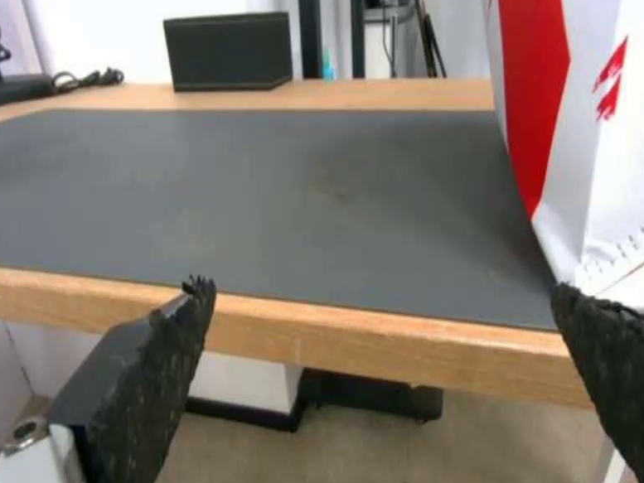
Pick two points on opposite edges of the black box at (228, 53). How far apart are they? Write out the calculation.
Real span ≈ 22.4 cm
Edge pixels: (169, 57), (290, 49)
Apparent span = sqrt((290 - 169)^2 + (57 - 49)^2) = 121 px
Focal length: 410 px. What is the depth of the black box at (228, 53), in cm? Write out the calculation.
Distance = focal length * real span / apparent span = 410 * 22.4 / 121 = 75.9 cm
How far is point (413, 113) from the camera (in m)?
0.546
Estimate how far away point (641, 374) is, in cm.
9.0
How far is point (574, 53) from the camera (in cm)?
19.8
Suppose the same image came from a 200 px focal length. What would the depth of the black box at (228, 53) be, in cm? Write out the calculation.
Distance = focal length * real span / apparent span = 200 * 22.4 / 121 = 37.0 cm
